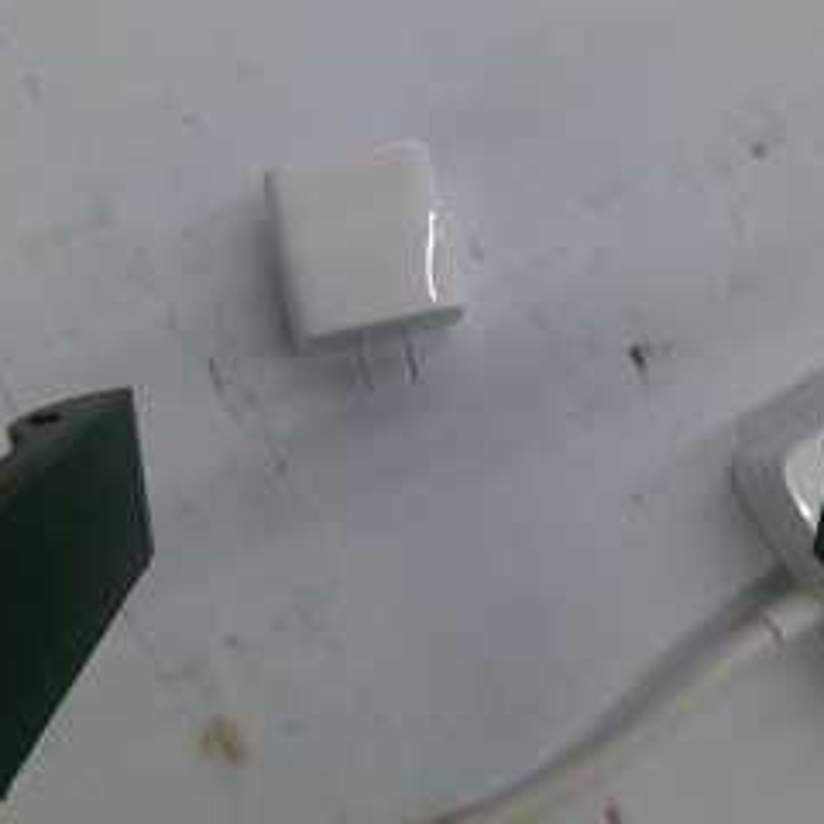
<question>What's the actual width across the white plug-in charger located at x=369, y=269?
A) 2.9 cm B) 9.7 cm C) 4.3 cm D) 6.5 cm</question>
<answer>C) 4.3 cm</answer>
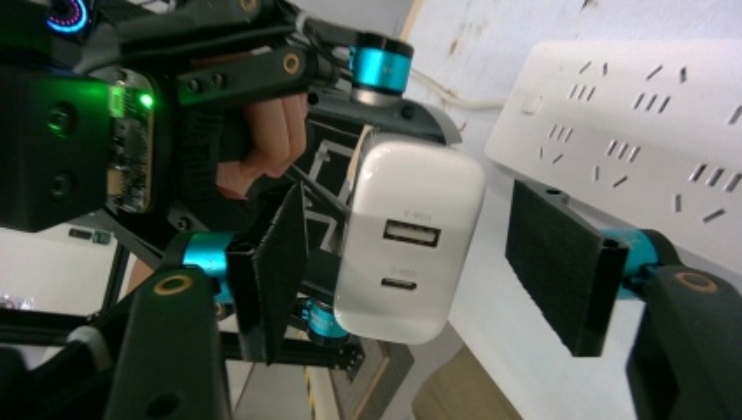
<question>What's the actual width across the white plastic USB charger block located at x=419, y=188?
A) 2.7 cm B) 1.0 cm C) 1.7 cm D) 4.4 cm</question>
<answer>A) 2.7 cm</answer>
